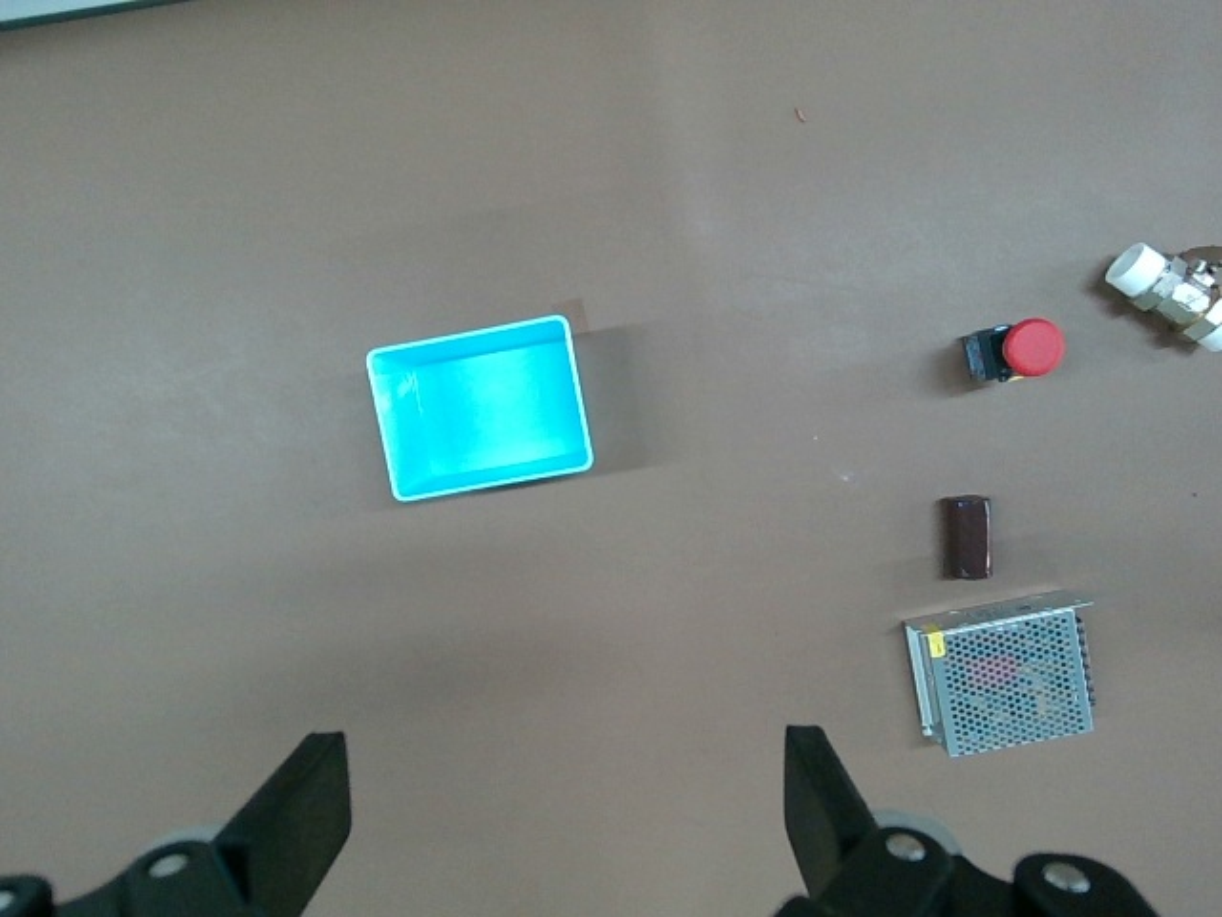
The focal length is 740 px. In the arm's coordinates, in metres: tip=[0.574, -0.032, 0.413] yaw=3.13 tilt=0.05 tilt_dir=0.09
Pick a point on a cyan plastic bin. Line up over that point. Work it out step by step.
Cyan plastic bin: pixel (482, 409)
Going straight down, the gripper lands at: (634, 495)
Error right in the picture ≈ -0.117 m
Error up in the picture ≈ 0.070 m
Picture right, in the arm's axes = (cos(yaw), sin(yaw)) = (cos(3.13), sin(3.13)) = (-1.000, 0.012)
Picture up, in the arm's axes = (-sin(yaw), cos(yaw)) = (-0.012, -1.000)
Move = error right × picture right + error up × picture up = -0.117 × (-1.000, 0.012) + 0.070 × (-0.012, -1.000) = (0.116, -0.071) m
Target = tip + move = (0.574, -0.032) + (0.116, -0.071) = (0.690, -0.103) m
Length of the move = √(0.116² + (-0.071)²) = 0.136 m
Lined up to begin with (within 0.02 m)? 0.136 ≥ 0.02, so no
